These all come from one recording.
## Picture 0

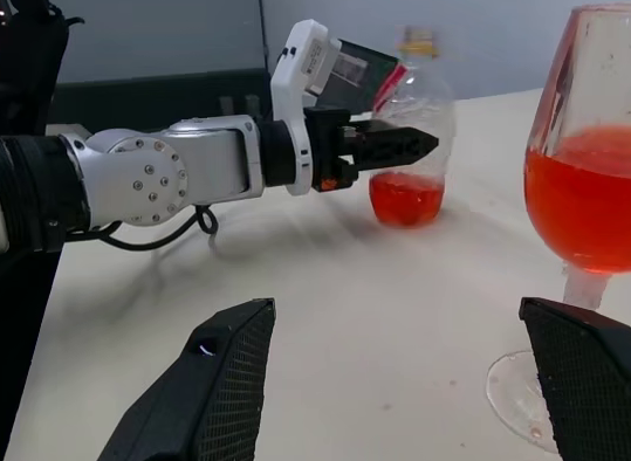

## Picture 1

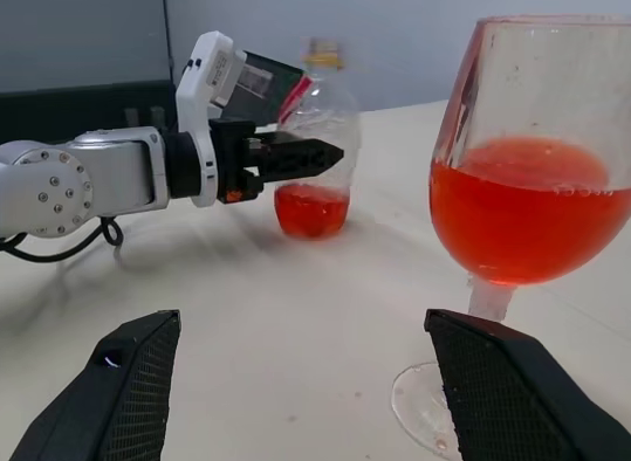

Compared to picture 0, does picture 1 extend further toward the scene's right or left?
right
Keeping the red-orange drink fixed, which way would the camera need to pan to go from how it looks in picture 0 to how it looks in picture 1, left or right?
right
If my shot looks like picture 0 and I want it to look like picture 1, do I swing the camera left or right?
right
